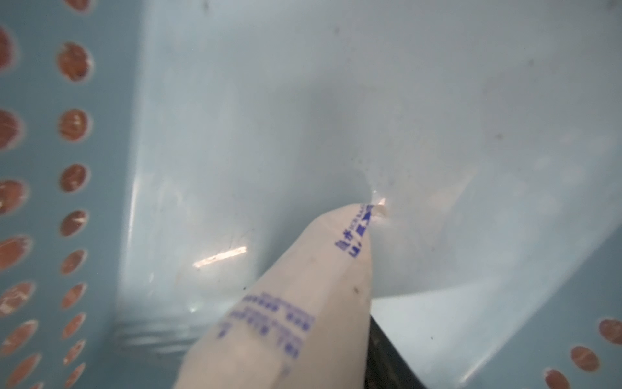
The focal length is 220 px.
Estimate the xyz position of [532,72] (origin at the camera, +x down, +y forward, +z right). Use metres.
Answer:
(-0.038, 0.072, 0.076)

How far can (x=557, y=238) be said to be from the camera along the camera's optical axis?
93mm

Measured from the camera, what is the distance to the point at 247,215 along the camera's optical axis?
3.61 inches

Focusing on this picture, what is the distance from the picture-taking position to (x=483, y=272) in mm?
100

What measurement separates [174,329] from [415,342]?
126 mm

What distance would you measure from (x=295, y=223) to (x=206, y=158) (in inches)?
1.67

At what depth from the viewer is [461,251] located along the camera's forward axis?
3.79 inches

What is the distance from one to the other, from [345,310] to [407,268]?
53 millimetres

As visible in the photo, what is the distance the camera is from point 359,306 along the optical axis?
0.064 metres

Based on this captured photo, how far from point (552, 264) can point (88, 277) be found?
194mm

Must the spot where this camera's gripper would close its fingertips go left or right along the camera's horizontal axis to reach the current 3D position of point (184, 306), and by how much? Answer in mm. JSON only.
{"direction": "left", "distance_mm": 60}

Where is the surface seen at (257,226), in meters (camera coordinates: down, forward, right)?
(0.012, 0.093, -0.020)

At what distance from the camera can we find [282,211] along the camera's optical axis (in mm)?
91

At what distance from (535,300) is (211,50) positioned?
169mm

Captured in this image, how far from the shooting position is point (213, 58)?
7.2 cm

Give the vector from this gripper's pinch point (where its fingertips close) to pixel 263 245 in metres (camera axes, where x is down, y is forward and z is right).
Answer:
(-0.030, 0.001, -0.018)

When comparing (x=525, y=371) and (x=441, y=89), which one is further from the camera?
(x=525, y=371)

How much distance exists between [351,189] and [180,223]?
0.238ft

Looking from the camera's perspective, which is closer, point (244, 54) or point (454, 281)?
point (244, 54)

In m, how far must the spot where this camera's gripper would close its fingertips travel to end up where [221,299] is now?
0.043

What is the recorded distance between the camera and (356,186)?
87mm

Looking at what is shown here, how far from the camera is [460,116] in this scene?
0.077 m

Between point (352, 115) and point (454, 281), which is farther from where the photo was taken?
point (454, 281)

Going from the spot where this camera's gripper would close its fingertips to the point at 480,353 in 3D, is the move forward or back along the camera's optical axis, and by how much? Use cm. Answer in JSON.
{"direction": "forward", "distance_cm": 2.0}

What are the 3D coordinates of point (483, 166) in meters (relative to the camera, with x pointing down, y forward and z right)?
(-0.011, 0.083, 0.069)
